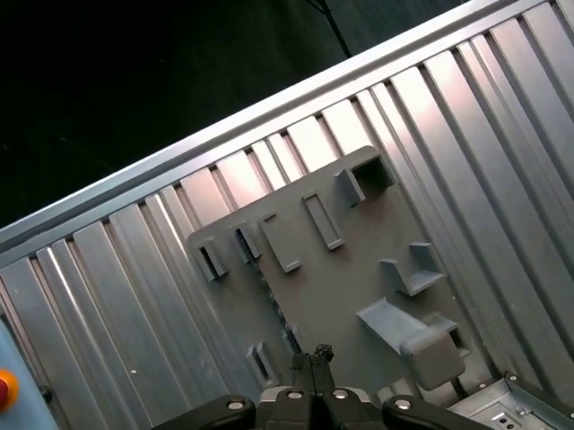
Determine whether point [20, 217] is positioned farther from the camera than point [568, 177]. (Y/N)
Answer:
Y
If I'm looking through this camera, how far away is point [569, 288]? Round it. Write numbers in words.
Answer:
Thirty-six centimetres
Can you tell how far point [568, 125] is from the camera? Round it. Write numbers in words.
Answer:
Thirty-six centimetres
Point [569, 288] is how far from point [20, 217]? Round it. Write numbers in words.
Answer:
One hundred forty-four centimetres
